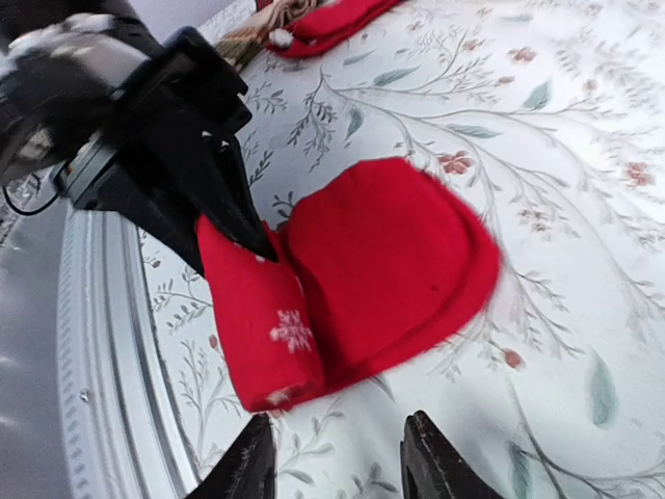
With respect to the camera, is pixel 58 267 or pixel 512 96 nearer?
pixel 512 96

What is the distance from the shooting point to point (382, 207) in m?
0.150

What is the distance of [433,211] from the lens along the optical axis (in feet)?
0.452

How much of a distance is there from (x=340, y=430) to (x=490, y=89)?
187 mm

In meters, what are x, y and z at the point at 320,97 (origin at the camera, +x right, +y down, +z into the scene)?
(-0.010, -0.106, 0.235)

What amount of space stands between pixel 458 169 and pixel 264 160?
4.95 inches

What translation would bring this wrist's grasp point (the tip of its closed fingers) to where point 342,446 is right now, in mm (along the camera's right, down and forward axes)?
(2, 22, 25)

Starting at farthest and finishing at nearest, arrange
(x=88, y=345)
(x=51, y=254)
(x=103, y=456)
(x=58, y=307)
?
(x=51, y=254) > (x=58, y=307) > (x=88, y=345) > (x=103, y=456)

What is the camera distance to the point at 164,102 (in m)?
0.123

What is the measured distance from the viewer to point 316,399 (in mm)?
131

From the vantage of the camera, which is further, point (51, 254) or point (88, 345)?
point (51, 254)

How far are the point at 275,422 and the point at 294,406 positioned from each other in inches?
0.44

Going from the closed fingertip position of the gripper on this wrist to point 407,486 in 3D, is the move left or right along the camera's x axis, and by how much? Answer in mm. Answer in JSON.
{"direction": "right", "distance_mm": 24}

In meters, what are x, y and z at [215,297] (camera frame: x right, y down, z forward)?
(-0.046, 0.020, 0.132)

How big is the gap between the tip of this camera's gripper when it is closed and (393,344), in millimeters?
40

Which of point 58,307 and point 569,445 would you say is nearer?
point 569,445

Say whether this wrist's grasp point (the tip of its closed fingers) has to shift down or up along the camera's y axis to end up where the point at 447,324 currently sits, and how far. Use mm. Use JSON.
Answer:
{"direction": "up", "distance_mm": 24}

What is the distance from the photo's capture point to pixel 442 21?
9.04 inches

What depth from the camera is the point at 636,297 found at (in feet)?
0.315

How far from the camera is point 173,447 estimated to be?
14.5 centimetres

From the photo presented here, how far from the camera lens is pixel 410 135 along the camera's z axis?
180 mm

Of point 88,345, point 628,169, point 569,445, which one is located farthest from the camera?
point 88,345

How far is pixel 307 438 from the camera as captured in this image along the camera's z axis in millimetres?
125

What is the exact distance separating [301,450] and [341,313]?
0.189 ft

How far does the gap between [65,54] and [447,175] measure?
156 mm

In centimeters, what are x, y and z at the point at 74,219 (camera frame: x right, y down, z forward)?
(-31.2, -3.3, 34.6)

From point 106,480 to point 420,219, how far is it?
0.746ft
